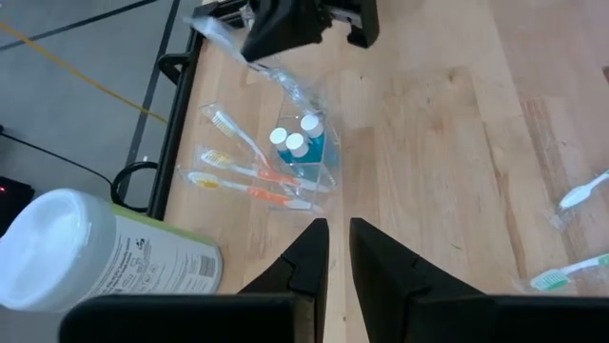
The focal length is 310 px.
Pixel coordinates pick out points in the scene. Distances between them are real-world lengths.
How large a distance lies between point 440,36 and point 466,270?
34.5 centimetres

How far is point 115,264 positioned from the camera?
10.88 inches

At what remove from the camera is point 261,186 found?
1.535ft

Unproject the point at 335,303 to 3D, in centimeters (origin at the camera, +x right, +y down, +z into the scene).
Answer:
(3.4, 15.5, 36.9)

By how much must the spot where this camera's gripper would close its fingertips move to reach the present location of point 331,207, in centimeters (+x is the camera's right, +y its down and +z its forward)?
(2.3, 2.5, 30.9)

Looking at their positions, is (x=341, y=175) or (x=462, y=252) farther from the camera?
(x=341, y=175)

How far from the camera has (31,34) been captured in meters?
2.90

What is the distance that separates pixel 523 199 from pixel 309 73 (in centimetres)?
36.1

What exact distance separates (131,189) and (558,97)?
1.81 meters

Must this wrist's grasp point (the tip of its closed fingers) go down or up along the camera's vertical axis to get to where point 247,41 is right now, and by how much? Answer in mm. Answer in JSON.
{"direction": "up", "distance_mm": 149}

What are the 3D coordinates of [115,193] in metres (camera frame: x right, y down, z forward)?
(-0.882, 0.089, 1.410)

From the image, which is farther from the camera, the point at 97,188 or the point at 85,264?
the point at 97,188

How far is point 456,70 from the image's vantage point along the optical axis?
0.44 m

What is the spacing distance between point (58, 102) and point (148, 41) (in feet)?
2.74

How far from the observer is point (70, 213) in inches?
10.45

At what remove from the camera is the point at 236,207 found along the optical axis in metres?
0.47

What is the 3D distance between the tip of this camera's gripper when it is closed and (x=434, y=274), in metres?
0.05

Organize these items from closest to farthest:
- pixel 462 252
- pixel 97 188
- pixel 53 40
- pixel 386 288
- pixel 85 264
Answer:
pixel 386 288 < pixel 85 264 < pixel 462 252 < pixel 97 188 < pixel 53 40

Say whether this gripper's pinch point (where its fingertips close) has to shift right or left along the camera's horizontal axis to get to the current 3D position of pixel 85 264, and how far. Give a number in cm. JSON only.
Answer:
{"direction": "left", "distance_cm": 19.4}

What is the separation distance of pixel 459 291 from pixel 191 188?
19.75 inches

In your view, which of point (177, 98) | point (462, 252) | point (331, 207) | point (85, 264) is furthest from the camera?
point (177, 98)

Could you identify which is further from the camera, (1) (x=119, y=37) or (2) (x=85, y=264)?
(1) (x=119, y=37)

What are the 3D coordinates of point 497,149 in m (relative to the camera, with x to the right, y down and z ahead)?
(0.236, -0.031, 0.379)

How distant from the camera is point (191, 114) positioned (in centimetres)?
57.9

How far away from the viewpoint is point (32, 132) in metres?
2.24

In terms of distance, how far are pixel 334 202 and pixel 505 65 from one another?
30.1 centimetres

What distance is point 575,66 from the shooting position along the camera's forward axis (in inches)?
15.25
